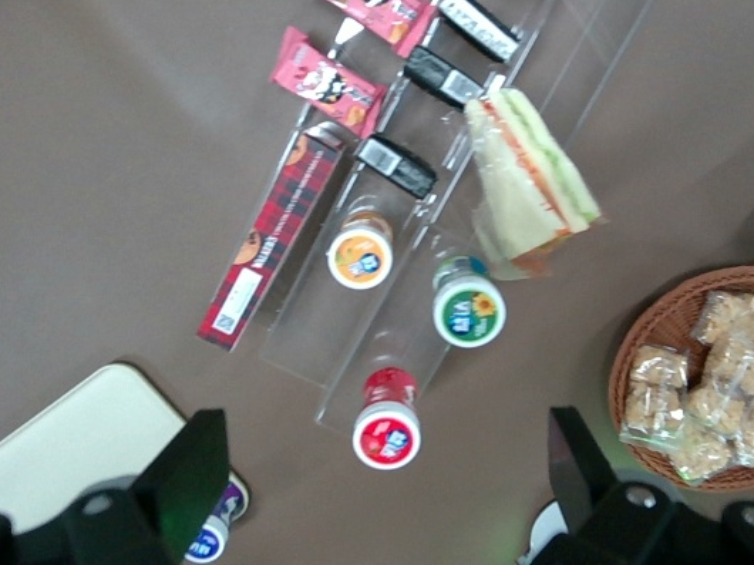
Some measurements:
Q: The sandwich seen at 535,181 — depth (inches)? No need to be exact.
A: 16in.
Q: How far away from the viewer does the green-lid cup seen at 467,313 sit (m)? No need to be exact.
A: 0.42m.
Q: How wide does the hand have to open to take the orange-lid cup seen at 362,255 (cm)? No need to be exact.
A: 6cm.
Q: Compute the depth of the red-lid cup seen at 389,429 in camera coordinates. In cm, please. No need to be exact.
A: 45cm.
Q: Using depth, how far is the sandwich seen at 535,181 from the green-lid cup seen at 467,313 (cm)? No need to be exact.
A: 11cm.
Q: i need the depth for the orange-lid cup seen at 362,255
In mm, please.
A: 476mm.
